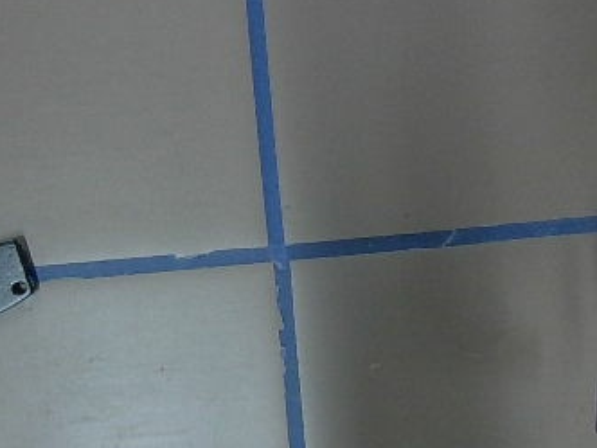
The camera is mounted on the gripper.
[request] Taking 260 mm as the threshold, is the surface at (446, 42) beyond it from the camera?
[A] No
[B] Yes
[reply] B
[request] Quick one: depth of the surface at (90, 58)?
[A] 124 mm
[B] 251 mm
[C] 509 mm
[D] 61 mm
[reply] C
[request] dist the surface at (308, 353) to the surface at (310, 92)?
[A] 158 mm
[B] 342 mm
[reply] A
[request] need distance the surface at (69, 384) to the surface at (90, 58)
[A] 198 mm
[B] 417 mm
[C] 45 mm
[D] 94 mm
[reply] A
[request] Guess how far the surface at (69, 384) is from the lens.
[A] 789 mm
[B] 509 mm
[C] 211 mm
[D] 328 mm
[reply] B
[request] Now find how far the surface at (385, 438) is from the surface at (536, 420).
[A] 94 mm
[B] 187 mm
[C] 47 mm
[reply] A
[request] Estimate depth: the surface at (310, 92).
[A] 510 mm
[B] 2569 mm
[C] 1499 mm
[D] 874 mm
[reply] A
